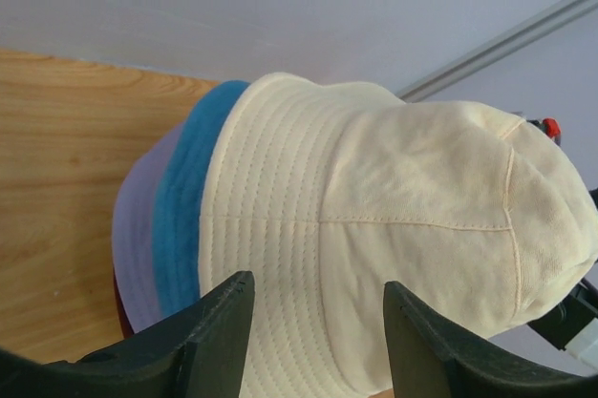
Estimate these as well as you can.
If the beige hat near (385, 210) and the lavender hat near (135, 239) were packed into a tray keeping their left-to-right order from the photo, which end would the beige hat near (385, 210) go in, right or left? Answer: right
If the photo were rotated 180 degrees, which side of the lavender hat near (135, 239) would the beige hat near (385, 210) be on, left or right? Answer: left
